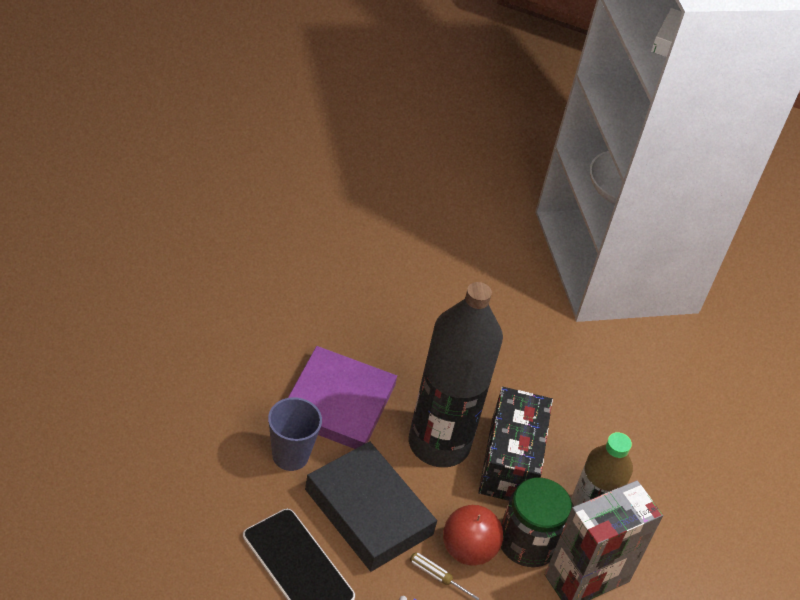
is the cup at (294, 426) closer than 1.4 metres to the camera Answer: No
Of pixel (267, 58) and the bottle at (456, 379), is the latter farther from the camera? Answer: No
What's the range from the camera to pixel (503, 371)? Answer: It's about 1.98 metres away.
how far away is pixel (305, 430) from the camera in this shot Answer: 1.82 metres or so.
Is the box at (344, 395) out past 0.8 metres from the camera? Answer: Yes
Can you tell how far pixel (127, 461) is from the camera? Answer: Maybe 1.79 metres.
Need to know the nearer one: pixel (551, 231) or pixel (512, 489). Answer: Pixel (512, 489).
